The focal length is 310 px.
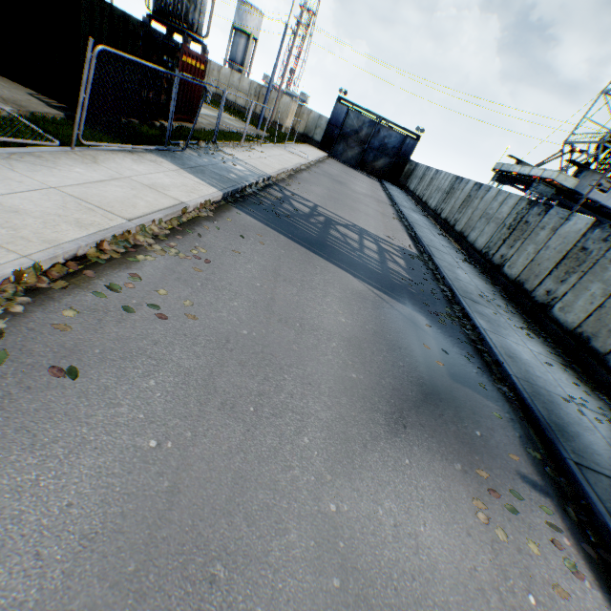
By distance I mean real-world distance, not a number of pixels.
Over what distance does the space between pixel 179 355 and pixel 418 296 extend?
6.81m

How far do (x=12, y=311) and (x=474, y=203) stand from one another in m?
20.5

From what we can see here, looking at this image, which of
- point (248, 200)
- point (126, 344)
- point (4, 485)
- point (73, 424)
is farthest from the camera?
point (248, 200)

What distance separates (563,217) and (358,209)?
8.40 m

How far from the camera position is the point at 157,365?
3309mm

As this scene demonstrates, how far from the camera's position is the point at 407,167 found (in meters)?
38.7

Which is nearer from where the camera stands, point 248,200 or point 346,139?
point 248,200

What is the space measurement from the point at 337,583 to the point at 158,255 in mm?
4839

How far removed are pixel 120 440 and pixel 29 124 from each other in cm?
824

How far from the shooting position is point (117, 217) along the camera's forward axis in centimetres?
516

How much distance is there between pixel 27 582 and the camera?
1.76 metres

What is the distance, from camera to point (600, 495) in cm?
412

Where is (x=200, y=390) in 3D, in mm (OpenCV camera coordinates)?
(-1124, 911, 3256)

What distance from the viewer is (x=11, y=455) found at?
7.22 ft

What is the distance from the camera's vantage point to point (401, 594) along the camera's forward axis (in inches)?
96.3

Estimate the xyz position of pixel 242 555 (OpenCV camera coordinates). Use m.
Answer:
(-0.46, 1.84, 2.25)

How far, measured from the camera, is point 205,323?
13.7ft

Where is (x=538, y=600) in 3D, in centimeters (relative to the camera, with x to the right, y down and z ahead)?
(217, 274, 284)

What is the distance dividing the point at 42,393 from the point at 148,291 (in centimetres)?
187

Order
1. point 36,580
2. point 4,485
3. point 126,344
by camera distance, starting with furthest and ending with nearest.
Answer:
point 126,344 > point 4,485 > point 36,580

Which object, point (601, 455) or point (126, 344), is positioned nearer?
point (126, 344)

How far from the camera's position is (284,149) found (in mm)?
23469

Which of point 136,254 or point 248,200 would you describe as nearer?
point 136,254
